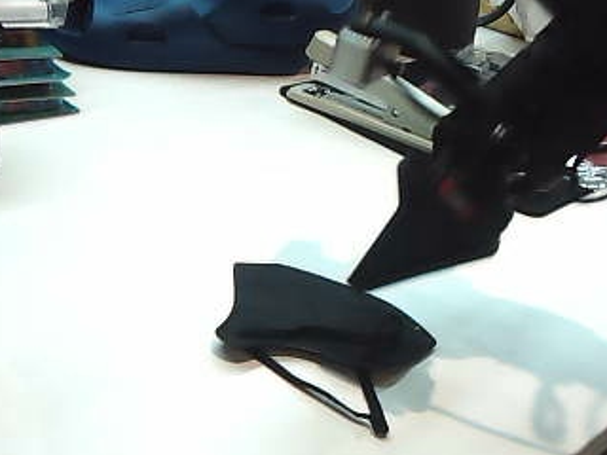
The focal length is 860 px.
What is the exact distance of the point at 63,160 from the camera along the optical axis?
24.51 inches

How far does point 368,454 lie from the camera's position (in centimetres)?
41.3

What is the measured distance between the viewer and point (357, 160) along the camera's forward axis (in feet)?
2.366

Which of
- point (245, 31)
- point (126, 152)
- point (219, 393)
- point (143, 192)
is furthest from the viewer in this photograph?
point (245, 31)

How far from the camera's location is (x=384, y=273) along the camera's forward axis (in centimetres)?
44.8

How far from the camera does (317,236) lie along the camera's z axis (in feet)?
1.948

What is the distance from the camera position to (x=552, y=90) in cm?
41.4

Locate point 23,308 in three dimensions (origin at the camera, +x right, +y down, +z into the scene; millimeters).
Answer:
(-152, 44, 459)

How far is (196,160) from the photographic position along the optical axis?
66.4cm

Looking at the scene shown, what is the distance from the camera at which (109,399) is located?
0.410 m

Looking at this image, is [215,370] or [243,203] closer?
[215,370]

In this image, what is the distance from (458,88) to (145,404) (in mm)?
220

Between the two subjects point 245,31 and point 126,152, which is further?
point 245,31

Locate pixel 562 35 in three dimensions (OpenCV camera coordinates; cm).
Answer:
(12.0, -9.0, 41.2)

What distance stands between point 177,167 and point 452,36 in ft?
1.604

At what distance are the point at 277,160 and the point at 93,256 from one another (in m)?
0.218

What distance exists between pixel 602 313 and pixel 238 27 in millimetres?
438
